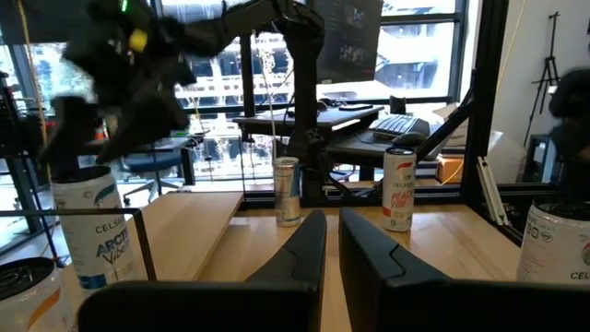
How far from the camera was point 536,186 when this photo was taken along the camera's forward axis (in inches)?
27.25

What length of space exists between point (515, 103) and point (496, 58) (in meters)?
2.737

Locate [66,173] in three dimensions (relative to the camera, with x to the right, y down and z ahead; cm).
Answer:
(-24.0, 0.5, 30.7)

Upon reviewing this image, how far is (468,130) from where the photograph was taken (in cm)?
65.1

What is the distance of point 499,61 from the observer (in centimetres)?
59.7

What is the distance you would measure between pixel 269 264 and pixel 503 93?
11.061ft

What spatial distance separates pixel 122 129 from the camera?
0.305 m

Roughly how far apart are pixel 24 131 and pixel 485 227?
2.326m

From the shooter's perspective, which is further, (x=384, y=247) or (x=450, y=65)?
(x=450, y=65)

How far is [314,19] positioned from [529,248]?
496 millimetres

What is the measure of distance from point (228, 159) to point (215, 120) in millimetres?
437

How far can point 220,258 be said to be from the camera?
503 millimetres

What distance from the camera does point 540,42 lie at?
2.607 meters

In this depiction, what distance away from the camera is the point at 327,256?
9.4cm

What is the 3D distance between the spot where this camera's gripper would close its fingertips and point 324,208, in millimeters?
572

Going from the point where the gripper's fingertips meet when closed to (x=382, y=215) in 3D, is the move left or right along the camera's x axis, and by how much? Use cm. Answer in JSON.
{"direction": "right", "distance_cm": 17.1}

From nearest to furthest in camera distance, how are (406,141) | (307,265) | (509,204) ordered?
(307,265), (509,204), (406,141)

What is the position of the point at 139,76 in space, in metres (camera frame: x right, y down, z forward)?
(-0.190, -0.112, 0.356)

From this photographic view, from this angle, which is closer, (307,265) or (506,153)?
(307,265)

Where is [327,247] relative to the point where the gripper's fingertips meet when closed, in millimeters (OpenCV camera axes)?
(-1, 6, -16)

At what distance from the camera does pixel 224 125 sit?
3.201m

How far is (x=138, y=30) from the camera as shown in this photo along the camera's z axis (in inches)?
14.09

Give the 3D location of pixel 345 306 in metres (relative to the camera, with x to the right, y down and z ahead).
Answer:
(0.062, 0.179, 0.386)

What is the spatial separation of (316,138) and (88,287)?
0.463 meters

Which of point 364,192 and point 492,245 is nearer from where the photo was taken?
point 492,245

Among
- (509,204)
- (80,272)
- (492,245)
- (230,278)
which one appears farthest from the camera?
(509,204)

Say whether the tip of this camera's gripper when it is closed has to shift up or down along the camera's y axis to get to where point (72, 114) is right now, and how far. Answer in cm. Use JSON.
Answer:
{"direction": "up", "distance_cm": 8.3}
